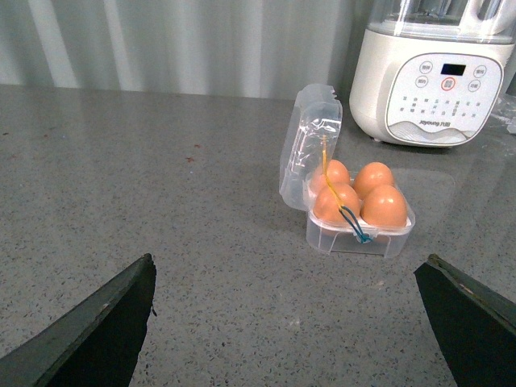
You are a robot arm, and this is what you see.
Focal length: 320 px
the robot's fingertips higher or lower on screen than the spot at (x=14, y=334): higher
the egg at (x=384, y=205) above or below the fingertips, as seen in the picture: above
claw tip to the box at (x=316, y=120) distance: 7 inches
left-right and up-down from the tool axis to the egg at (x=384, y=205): right by 4 inches; down by 3 inches
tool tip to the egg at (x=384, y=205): 9 inches
